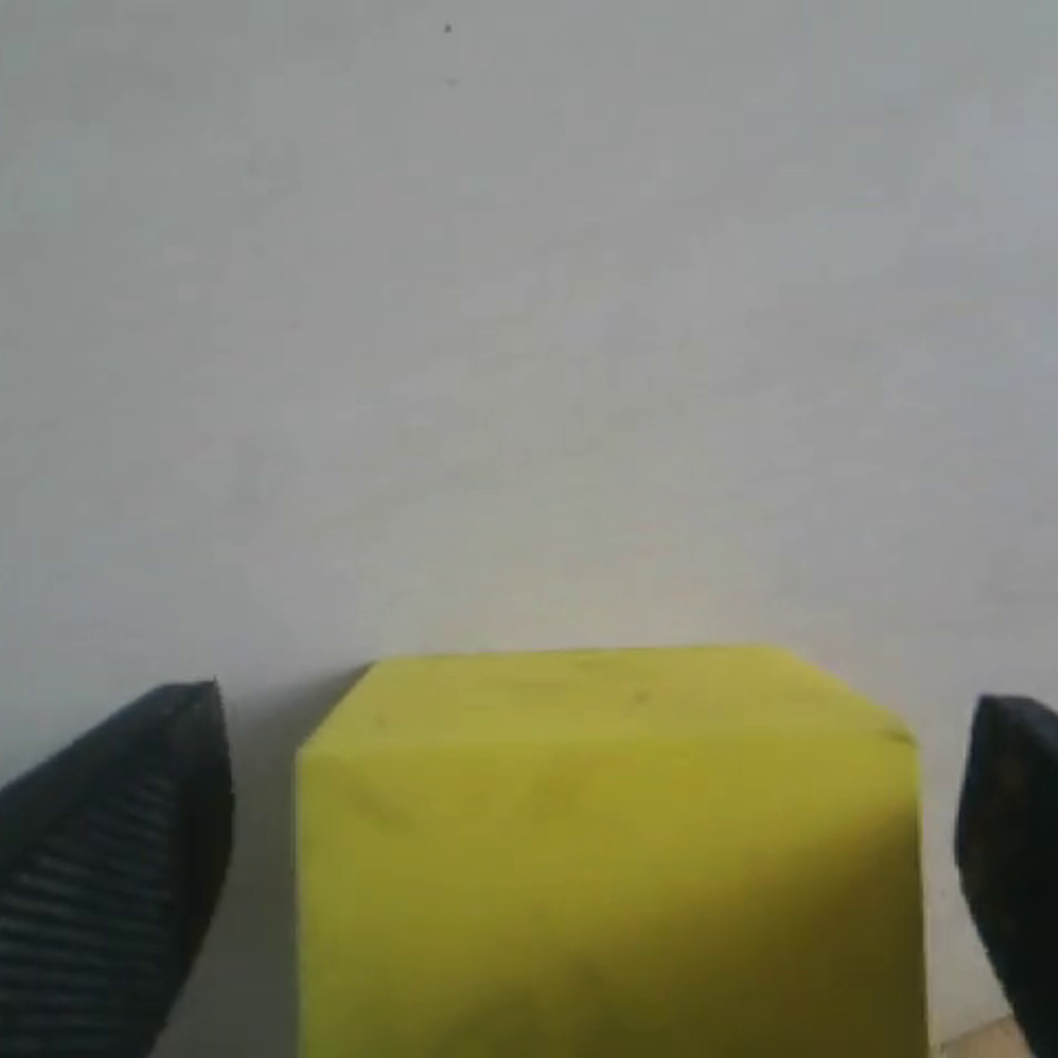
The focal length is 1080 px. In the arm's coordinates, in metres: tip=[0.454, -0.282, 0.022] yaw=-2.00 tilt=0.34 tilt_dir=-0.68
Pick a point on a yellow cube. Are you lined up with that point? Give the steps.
Yellow cube: at (589, 854)
Where the gripper would land: (612, 768)
Offset right in the image ≈ -0.005 m
Offset up in the image ≈ -0.002 m
Image right, in the arm's axes = (cos(yaw), sin(yaw)) = (cos(-2.00), sin(-2.00)) = (-0.416, -0.909)
Image up, in the arm's axes = (-sin(yaw), cos(yaw)) = (0.909, -0.416)
Move = offset right × image right + offset up × image up = -0.005 × (-0.416, -0.909) + (-0.002) × (0.909, -0.416) = (0.000, 0.005) m
New position = tip + move = (0.454, -0.282) + (0.000, 0.005) = (0.454, -0.277) m
Length of the move = √(0.000² + 0.005²) = 0.005 m
Lined up (within 0.02 m)? 0.005 < 0.02, so yes
